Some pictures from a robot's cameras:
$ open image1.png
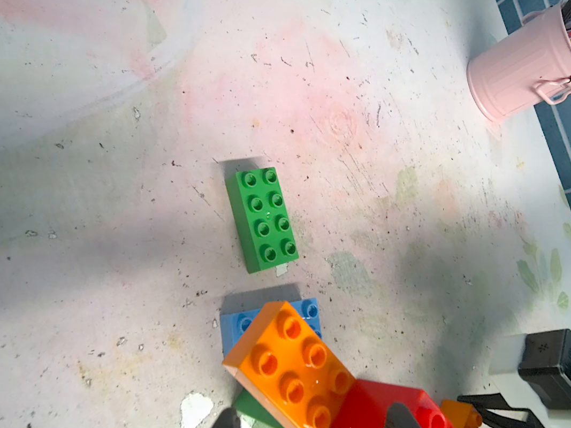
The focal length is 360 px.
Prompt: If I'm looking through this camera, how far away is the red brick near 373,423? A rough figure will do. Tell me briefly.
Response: The depth is 13cm.

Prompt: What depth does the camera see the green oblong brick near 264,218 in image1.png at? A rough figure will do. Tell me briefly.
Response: The camera is 25cm from the green oblong brick near 264,218 in image1.png.

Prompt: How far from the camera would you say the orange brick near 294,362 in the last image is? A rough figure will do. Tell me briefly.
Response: The depth is 14cm.

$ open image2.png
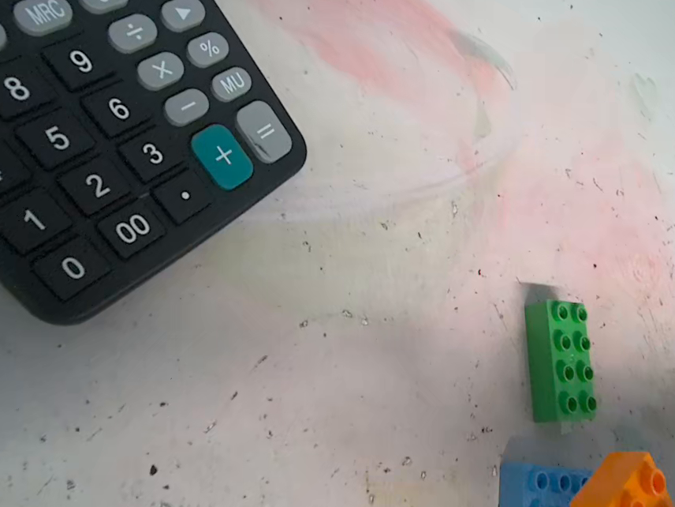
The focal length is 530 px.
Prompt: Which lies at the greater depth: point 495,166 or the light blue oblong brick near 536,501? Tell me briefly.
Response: Point 495,166 is deeper.

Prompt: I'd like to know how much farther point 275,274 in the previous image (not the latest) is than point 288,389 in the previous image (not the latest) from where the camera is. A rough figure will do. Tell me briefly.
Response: By about 12cm.

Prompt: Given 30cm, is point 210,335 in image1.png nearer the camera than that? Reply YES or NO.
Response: YES

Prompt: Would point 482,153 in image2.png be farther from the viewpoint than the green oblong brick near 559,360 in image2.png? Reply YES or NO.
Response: YES

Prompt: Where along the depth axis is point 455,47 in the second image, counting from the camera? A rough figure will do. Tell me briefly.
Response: Roughly 33cm from the viewpoint.

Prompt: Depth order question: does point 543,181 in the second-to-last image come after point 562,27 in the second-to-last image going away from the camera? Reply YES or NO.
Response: YES

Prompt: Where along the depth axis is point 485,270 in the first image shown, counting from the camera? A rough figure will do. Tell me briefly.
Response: 39cm, roughly.

